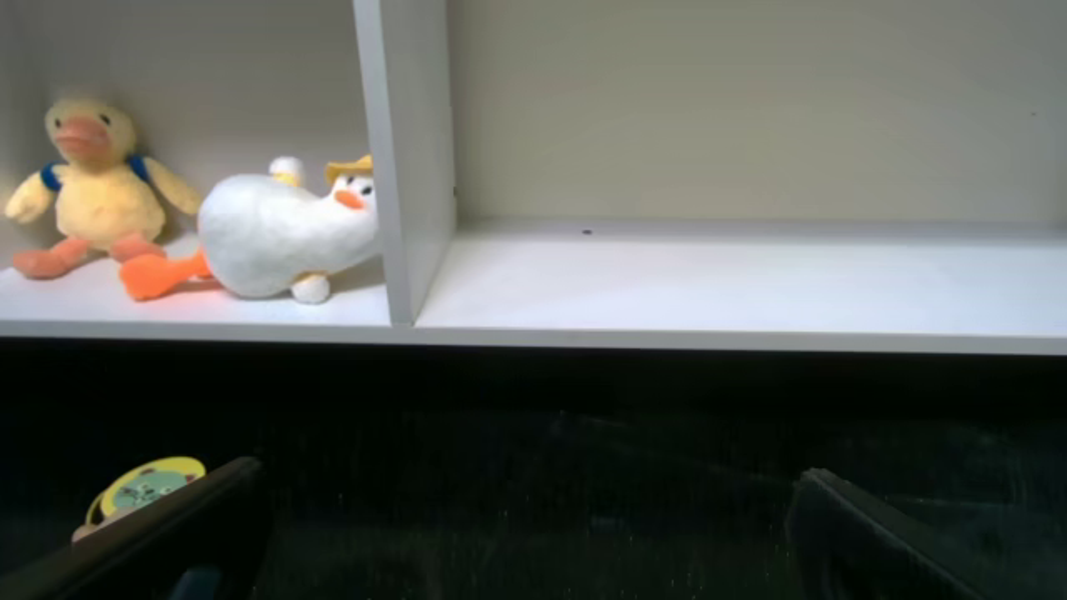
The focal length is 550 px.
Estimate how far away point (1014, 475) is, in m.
0.325
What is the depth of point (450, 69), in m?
0.419
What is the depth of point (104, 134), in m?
0.380
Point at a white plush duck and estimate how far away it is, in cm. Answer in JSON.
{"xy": [284, 235], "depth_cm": 31.5}
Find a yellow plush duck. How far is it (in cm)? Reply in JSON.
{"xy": [109, 210], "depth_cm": 38.2}
